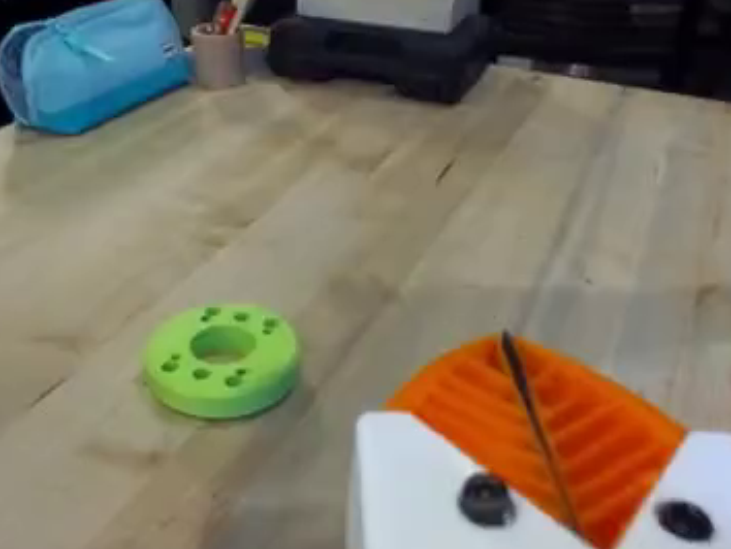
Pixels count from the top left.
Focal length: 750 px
how wide is the green disc, more than 40 millimetres?

yes

